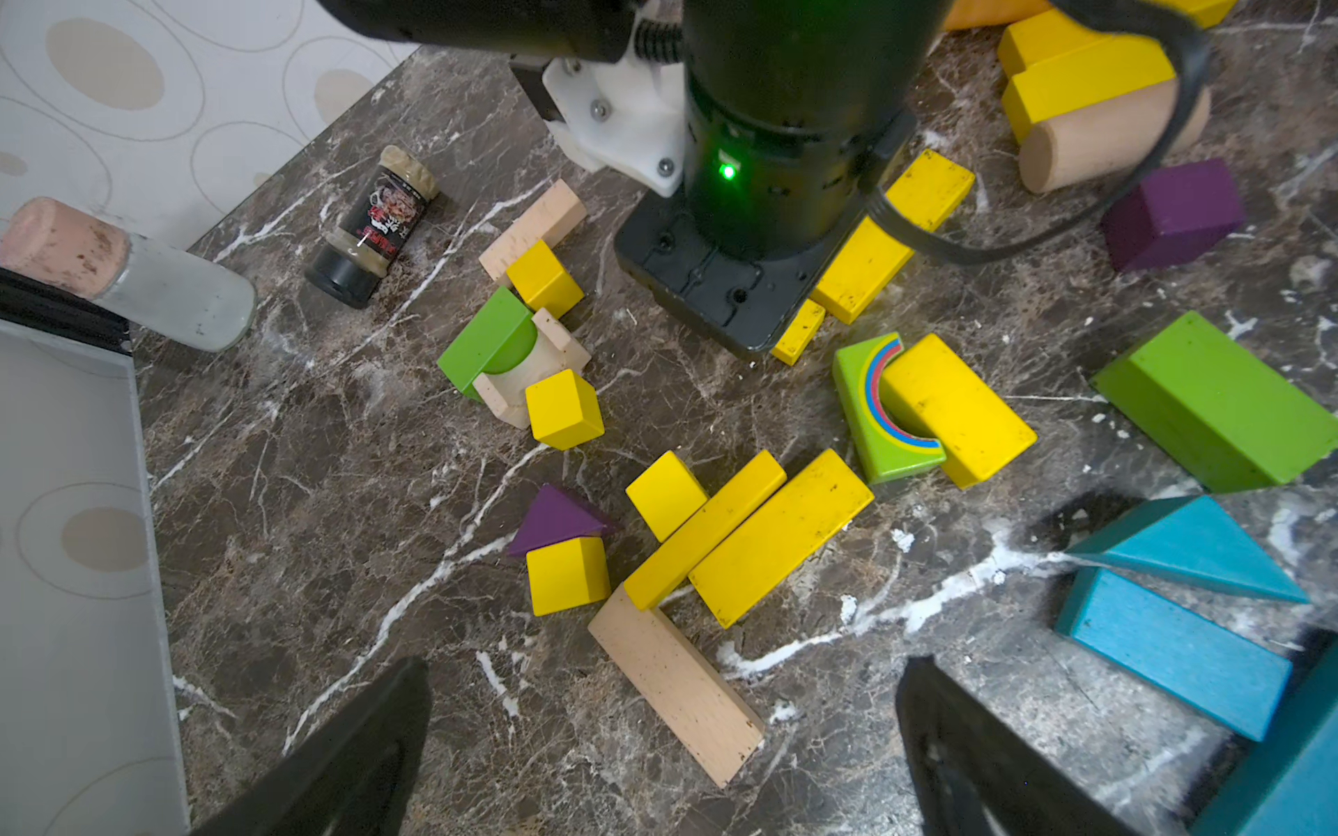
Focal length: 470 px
Shifting my gaze from the short yellow block at (941,402) to the magenta cube at (1168,221) in this shot, do my eyes move right or left? Right.
To put the magenta cube at (1168,221) at the image centre by turning the camera, should the camera turn left or right? Right.
